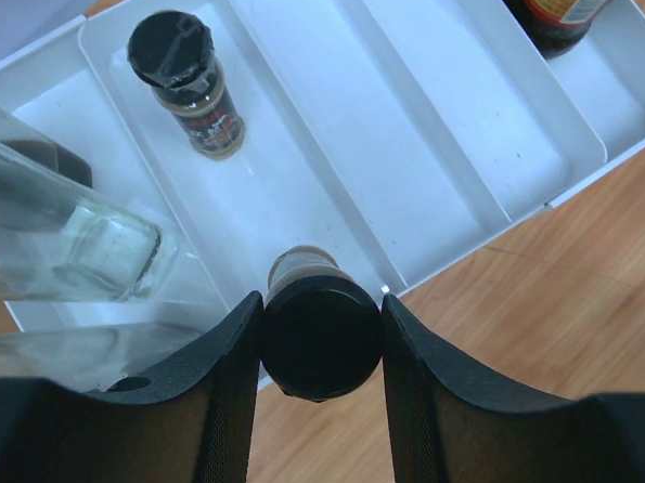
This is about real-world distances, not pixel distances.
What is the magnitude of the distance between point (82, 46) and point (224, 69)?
3.70 inches

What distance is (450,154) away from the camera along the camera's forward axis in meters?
0.297

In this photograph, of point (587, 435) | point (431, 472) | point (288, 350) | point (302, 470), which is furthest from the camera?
point (302, 470)

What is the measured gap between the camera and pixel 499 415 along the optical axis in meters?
0.047

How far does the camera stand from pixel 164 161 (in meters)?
0.307

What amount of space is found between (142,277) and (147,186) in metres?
0.071

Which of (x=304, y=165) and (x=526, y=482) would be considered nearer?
(x=526, y=482)

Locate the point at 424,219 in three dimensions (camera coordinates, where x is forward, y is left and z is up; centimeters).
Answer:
(30.1, -7.3, 1.6)

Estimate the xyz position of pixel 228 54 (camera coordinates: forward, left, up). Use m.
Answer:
(0.318, 0.071, 0.140)

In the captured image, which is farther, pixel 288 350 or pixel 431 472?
pixel 288 350

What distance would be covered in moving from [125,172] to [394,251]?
0.201m

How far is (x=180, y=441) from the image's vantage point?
0.061 m

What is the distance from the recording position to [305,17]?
1.060ft

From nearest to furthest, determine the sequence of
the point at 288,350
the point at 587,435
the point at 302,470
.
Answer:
the point at 587,435, the point at 288,350, the point at 302,470

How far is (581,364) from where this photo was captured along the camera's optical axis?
29.2cm

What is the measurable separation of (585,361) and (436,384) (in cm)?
28.1

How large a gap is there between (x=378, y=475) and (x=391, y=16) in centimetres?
33.4

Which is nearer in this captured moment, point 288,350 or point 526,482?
point 526,482

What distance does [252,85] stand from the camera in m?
0.315

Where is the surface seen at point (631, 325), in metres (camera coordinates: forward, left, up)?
(0.296, -0.221, -0.060)

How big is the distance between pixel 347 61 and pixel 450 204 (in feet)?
0.432

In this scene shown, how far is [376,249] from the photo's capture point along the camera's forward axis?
0.295 m

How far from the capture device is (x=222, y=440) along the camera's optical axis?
0.280ft
